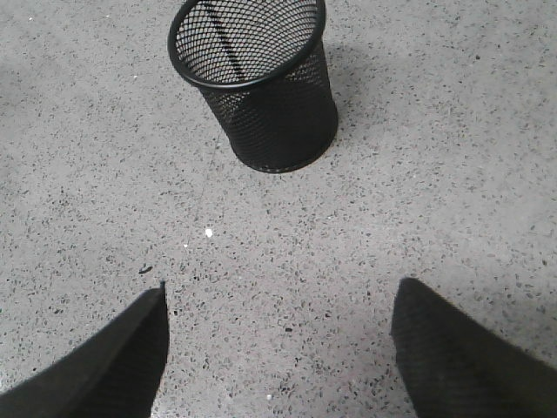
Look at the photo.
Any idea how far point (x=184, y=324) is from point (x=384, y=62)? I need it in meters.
About 0.232 m.
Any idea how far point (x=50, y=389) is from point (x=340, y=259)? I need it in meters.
About 0.204 m.
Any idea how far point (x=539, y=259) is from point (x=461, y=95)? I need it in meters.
About 0.120 m.
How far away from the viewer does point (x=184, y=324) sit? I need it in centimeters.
26.4 cm from the camera.
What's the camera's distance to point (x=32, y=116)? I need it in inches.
Looks like 14.9 in.
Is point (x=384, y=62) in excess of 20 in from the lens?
No.
